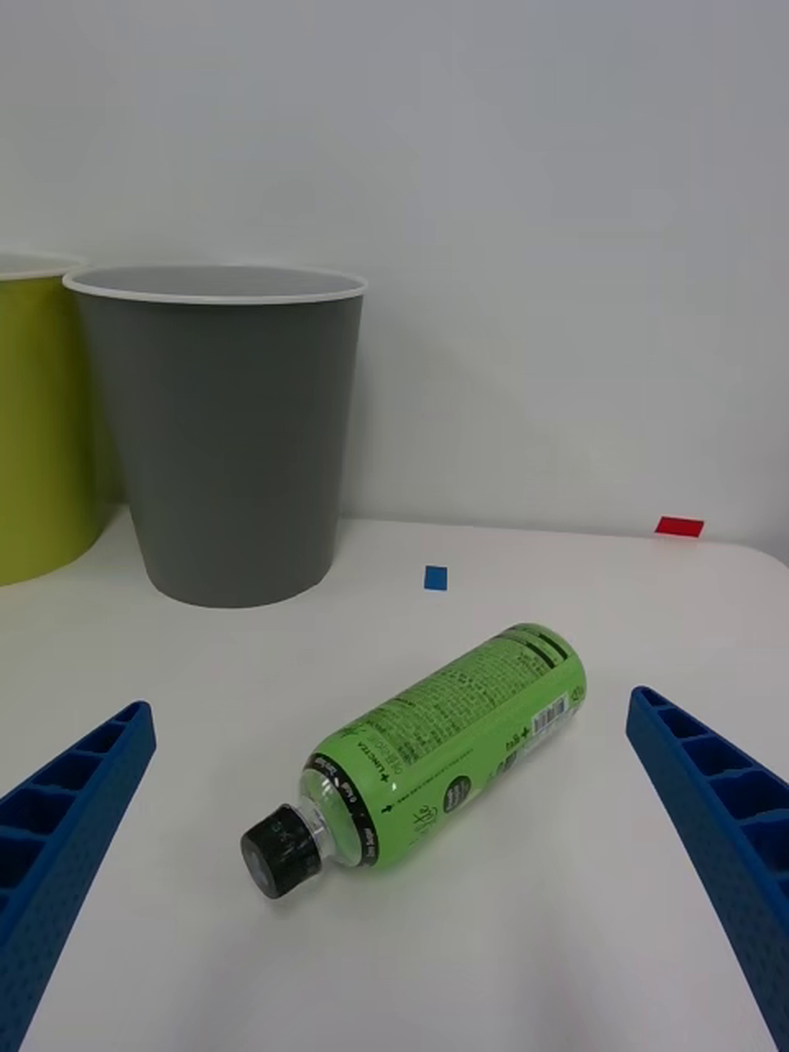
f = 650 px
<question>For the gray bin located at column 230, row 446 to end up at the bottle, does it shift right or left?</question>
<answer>right</answer>
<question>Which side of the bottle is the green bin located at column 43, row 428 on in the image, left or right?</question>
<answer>left</answer>
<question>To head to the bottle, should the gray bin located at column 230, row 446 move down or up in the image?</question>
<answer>down</answer>
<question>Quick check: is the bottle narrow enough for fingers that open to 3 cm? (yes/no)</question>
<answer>No.</answer>
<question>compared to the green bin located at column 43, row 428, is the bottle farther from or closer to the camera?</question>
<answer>closer</answer>
